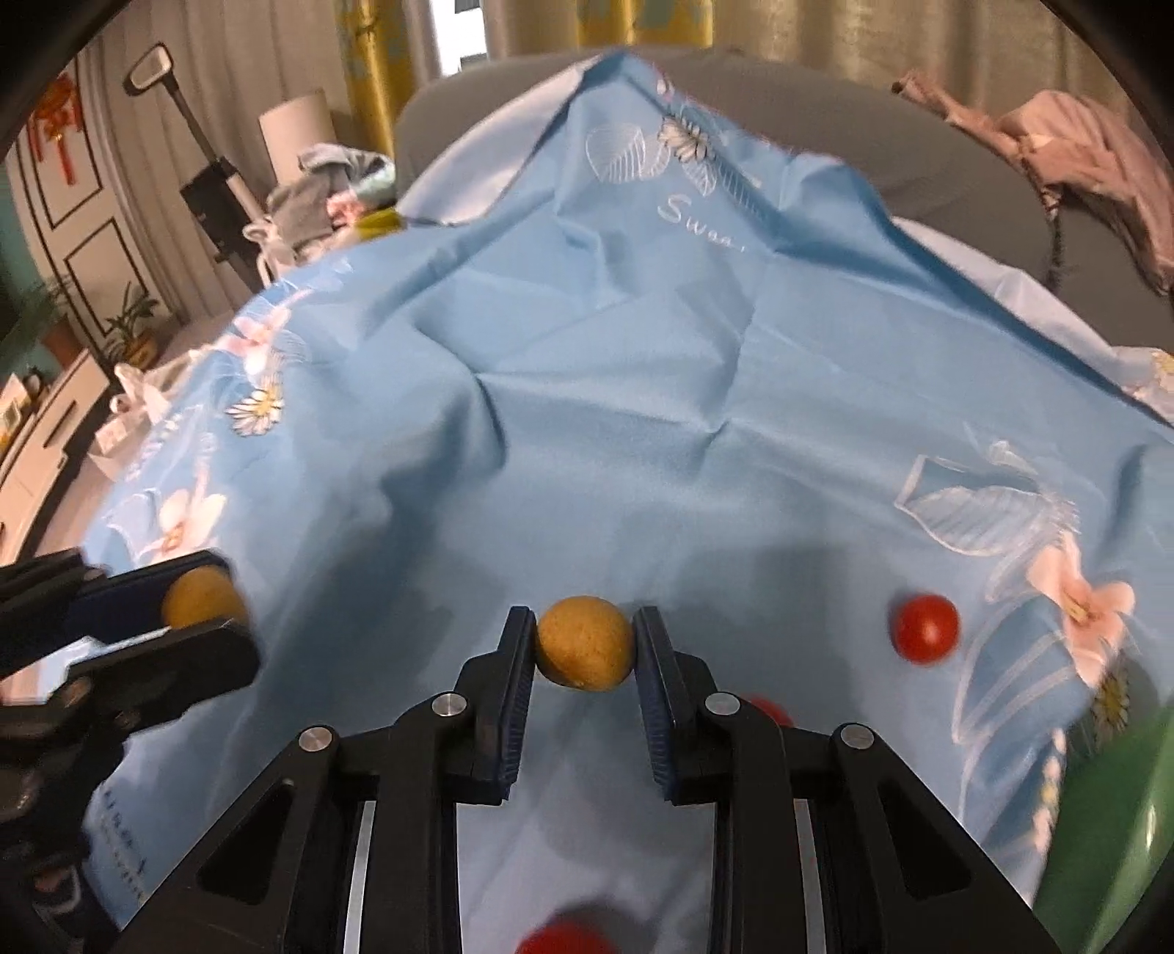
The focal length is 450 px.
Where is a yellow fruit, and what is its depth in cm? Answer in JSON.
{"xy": [585, 637], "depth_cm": 10.4}
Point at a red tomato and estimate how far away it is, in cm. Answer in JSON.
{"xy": [927, 624], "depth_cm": 12.5}
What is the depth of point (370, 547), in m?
0.151
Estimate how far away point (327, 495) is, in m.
0.172
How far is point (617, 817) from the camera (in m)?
0.118
